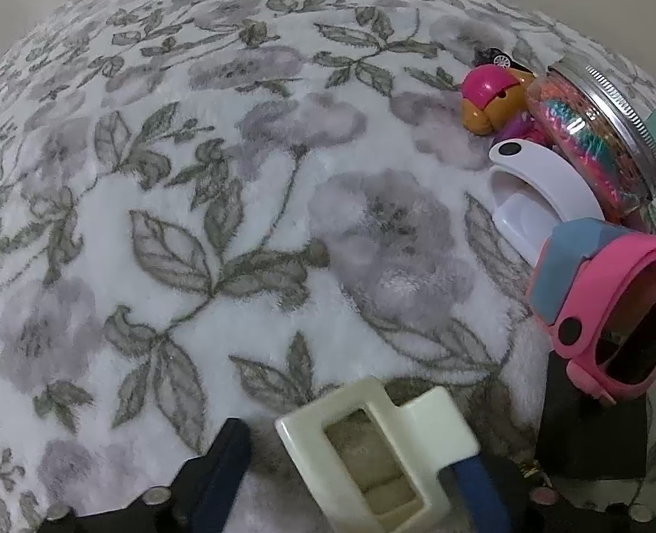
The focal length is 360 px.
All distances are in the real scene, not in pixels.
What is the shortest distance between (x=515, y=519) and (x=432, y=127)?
0.591 feet

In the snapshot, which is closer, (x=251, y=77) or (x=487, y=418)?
(x=487, y=418)

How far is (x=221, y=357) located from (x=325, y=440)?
5.4 centimetres

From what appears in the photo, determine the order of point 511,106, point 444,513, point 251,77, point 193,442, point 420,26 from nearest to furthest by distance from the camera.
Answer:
1. point 444,513
2. point 193,442
3. point 511,106
4. point 251,77
5. point 420,26

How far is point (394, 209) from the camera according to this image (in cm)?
15.4

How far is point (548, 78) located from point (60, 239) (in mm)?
238

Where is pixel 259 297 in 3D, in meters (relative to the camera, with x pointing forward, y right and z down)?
(0.136, -0.026, 0.012)

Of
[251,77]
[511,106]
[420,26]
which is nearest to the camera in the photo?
[511,106]

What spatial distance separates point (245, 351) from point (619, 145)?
0.156 m

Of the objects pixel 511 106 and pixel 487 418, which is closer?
pixel 487 418

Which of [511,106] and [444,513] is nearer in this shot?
[444,513]

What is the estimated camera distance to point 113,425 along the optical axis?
114 mm

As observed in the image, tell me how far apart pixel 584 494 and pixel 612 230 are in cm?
10.8

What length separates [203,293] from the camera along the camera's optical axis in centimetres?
13.7

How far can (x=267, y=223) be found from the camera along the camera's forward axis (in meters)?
0.151

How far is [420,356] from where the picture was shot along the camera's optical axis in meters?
0.127

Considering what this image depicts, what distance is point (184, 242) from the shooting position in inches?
5.83

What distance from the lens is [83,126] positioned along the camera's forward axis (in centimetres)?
18.9

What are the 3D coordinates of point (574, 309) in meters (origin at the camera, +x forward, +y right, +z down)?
(0.083, 0.068, 0.009)

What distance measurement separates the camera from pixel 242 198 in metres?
0.157

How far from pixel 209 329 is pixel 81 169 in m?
0.137

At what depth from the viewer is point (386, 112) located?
0.184m

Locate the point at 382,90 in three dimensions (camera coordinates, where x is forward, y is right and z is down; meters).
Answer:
(0.193, 0.030, -0.105)
